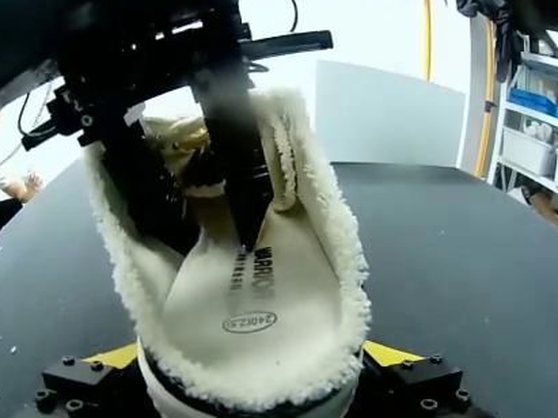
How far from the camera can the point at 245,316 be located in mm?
86

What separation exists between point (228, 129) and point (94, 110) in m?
0.053

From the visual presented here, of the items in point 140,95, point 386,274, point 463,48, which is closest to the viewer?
point 140,95

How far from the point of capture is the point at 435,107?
39.3 cm

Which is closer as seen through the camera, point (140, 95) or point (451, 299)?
point (140, 95)

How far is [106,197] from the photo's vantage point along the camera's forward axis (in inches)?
3.88

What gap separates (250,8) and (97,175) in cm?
154.8

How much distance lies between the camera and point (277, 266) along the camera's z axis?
0.116 metres

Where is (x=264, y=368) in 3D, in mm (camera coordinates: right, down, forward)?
(-3, 39, 62)

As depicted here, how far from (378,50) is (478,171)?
3.782 ft

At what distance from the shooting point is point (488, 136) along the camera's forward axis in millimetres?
1591

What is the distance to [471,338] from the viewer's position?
11.2 cm

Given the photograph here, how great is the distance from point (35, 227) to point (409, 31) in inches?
76.40

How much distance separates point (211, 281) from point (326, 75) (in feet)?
1.039

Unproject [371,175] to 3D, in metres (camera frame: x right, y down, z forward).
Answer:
(0.116, -0.044, 0.346)

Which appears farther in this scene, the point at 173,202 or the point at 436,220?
the point at 436,220

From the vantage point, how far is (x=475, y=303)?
0.136m

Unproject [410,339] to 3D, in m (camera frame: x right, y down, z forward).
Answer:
(0.064, 0.060, 0.115)

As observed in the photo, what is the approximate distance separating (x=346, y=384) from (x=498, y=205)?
369 mm

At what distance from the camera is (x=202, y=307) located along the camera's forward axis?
93 mm

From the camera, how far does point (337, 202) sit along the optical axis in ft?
0.320

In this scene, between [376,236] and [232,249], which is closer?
[232,249]

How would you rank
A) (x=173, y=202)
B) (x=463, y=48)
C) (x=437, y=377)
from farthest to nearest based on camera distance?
(x=463, y=48) > (x=173, y=202) > (x=437, y=377)
